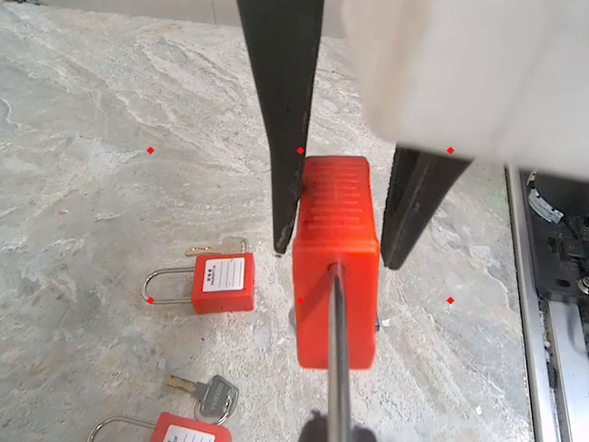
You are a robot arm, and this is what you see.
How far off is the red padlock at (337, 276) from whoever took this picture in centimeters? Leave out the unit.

10.9

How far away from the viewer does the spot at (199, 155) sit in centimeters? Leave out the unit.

50.4

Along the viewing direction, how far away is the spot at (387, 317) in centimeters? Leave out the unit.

38.1

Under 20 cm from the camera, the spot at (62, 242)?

no

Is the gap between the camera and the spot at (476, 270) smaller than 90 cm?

yes

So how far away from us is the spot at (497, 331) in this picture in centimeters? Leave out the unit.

36.8

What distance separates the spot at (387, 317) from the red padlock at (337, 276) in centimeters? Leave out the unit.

28.5

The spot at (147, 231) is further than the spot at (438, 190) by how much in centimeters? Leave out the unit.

32.1

